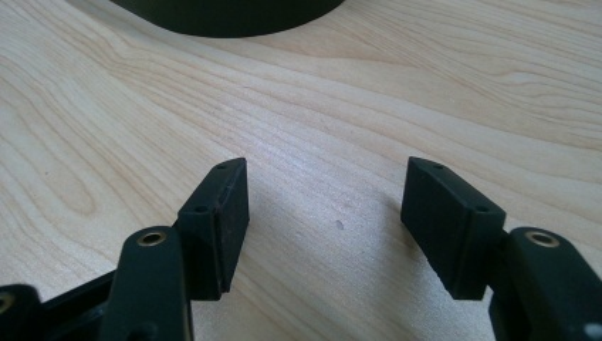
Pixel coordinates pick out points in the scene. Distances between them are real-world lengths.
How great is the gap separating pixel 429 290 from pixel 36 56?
7.94 inches

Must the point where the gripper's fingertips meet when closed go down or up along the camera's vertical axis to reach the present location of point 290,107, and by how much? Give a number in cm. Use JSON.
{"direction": "up", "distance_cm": 3.4}

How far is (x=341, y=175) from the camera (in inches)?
4.61

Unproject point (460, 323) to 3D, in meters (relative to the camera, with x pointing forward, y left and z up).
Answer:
(0.093, -0.048, -0.046)

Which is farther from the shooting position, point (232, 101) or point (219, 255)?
point (232, 101)

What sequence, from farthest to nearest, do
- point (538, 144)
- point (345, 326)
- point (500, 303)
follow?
point (538, 144), point (345, 326), point (500, 303)

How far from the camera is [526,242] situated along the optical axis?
6.2 cm

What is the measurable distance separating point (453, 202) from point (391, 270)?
39mm

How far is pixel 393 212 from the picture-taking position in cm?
11.0

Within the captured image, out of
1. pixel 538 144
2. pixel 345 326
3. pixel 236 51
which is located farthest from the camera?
pixel 236 51

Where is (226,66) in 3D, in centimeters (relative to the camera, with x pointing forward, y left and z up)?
(14.6, 3.5, 4.9)

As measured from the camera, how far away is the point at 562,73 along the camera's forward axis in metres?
0.142

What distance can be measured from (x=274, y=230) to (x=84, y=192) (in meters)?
0.074

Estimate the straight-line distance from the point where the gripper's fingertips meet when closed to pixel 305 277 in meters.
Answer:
0.032

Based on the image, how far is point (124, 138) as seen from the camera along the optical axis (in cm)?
12.6

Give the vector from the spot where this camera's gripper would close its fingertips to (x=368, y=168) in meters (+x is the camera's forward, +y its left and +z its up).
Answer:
(0.006, -0.017, 0.007)

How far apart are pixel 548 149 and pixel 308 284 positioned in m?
0.109

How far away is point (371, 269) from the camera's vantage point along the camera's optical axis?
0.329 feet

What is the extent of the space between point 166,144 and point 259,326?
0.078 metres

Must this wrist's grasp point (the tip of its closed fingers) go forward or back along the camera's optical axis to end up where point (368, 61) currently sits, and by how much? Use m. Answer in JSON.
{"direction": "forward", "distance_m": 0.034}

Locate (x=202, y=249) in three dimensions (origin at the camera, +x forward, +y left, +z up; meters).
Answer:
(0.067, 0.021, -0.017)

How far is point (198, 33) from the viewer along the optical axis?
154 mm

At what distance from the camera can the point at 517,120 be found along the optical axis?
129 millimetres

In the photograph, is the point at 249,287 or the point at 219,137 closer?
the point at 249,287

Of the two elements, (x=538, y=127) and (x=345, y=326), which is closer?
(x=345, y=326)

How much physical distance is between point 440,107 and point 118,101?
14.1 centimetres

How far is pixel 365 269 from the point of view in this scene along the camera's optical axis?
0.329 feet
